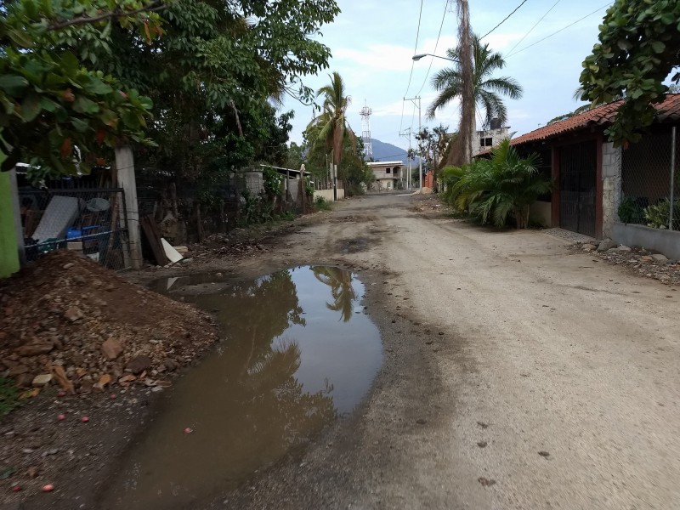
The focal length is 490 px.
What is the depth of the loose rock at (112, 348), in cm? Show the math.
Edges: (112, 336), (112, 360)
Actual size ≈ 22.0 cm
Size in the image = 360 - 336 = 24 px
Distance = focal length · actual size / size in the image = 490 · 22.0 / 24 = 449.2 cm
